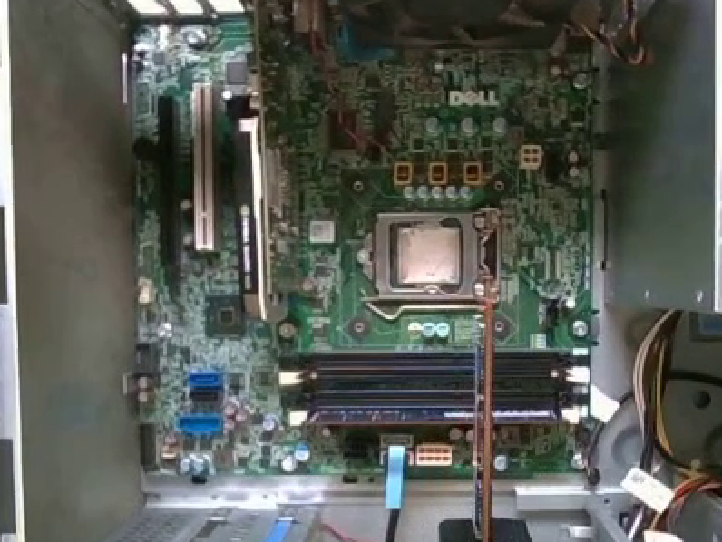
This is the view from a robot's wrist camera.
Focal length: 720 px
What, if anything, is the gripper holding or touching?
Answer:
Can't tell; no clearly gripped object
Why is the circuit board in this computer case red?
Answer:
The circuit board is actually green, not red.
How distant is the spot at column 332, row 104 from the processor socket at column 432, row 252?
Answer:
9.6cm.
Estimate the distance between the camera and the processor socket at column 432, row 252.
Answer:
38.0cm.
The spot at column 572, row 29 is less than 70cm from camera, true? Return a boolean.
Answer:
True
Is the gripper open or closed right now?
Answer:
Hard to tell, but apparently nearly closed
